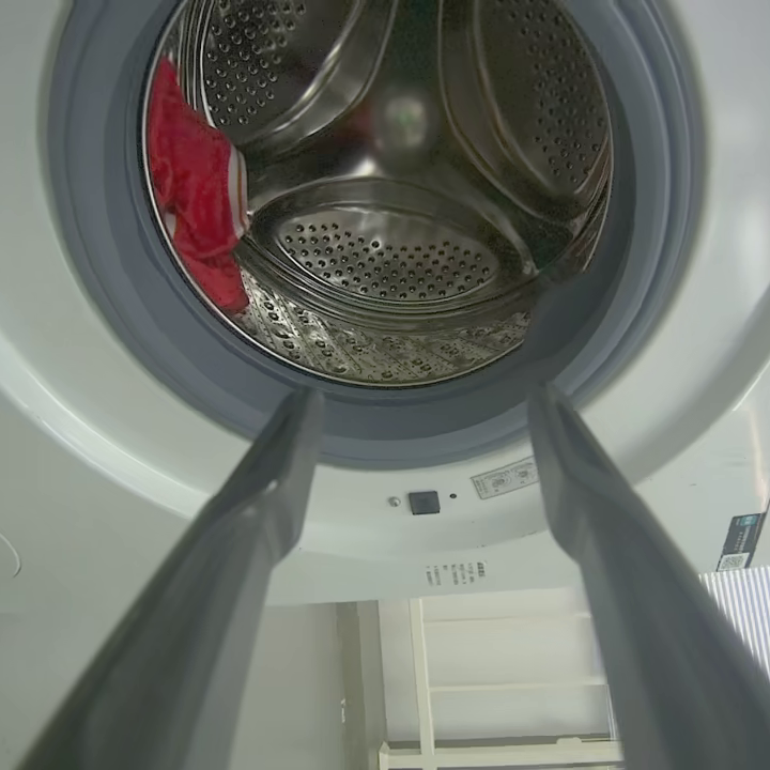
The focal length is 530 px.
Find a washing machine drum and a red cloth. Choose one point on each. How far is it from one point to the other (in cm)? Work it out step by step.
Washing machine drum: pixel (458, 271), depth ≈ 71.0 cm
Red cloth: pixel (196, 158), depth ≈ 43.2 cm
Offset in the image plane ≈ 23.3 cm
Depth offset = 71.0 − 43.2 = 27.8 cm
Total distance = √(offset in the image plane² + depth offset²) = √(23.3² + 27.8²) = 36.3 cm
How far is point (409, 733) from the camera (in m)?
2.003
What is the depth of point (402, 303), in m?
0.739
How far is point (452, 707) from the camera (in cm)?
210.7
